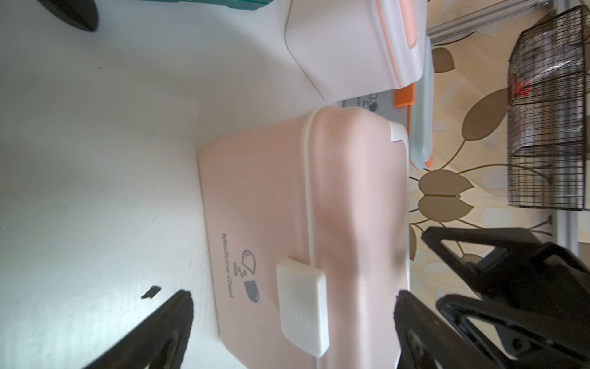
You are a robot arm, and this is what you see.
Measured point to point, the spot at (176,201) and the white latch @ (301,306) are 13 cm apart.
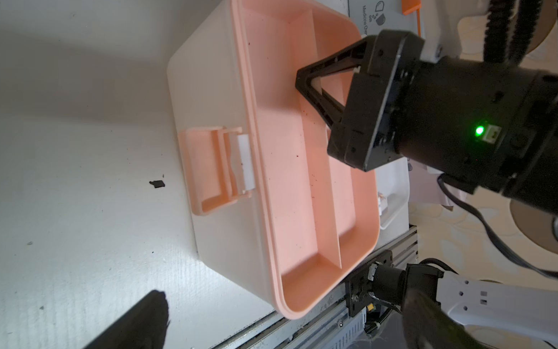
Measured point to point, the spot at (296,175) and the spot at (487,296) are 37 cm apart.
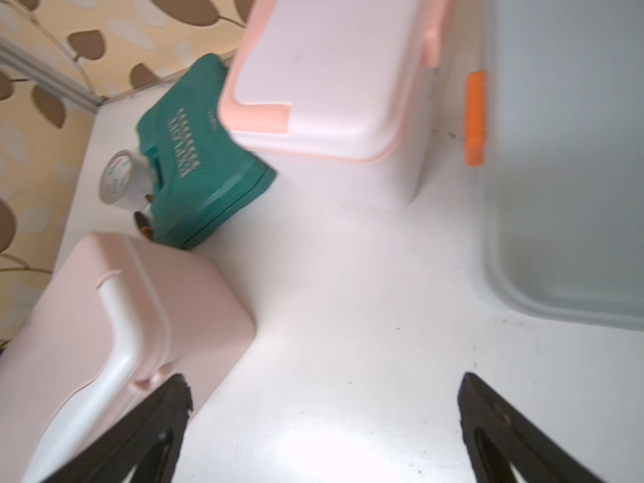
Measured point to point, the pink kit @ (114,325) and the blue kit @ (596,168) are 32 cm apart.
